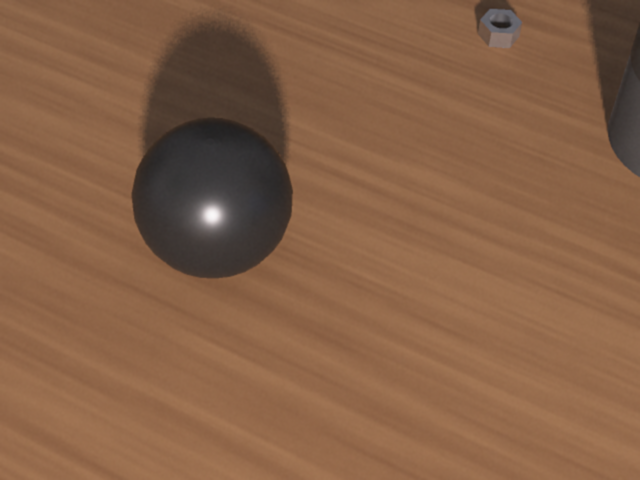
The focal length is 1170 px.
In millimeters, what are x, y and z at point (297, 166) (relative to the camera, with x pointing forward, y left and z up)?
(463, 9, 29)

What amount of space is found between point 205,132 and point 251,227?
1.42 inches

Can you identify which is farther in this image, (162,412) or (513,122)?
(513,122)

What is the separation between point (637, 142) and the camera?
0.46 meters

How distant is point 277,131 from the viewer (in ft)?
1.56

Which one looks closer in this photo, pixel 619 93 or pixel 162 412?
pixel 162 412

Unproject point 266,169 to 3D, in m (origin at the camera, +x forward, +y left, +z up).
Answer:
(0.394, 0.018, 0.024)

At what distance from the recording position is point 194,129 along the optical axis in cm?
39.6

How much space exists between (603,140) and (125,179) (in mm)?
195

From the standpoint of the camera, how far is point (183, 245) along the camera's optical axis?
1.283 ft

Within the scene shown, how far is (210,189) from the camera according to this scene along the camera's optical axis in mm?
384

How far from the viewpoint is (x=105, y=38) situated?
20.00 inches

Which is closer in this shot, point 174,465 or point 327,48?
point 174,465

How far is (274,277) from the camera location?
16.80 inches

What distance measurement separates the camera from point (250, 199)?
1.274ft

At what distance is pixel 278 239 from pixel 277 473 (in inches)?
3.20

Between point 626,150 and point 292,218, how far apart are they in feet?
0.45
